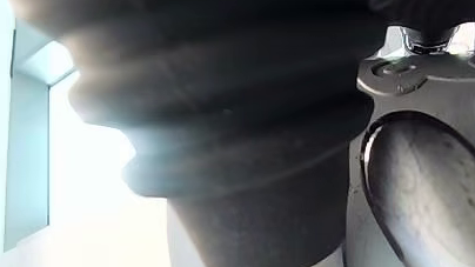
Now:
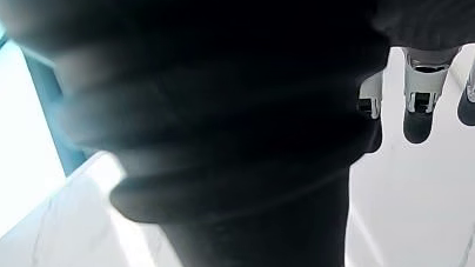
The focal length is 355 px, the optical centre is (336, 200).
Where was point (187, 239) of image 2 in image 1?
on the gripper
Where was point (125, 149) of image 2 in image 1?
on the gripper
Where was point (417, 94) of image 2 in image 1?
moved
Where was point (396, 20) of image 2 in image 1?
on the gripper
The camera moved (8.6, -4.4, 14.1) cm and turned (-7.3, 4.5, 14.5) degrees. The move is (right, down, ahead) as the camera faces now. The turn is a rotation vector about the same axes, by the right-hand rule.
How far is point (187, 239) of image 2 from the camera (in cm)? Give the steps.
Match in image 1: it moves with the camera, so can't triangulate
Estimated depth ~ 6.2 cm
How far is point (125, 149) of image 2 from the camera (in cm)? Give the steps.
Match in image 1: it moves with the camera, so can't triangulate
Estimated depth ~ 5.3 cm
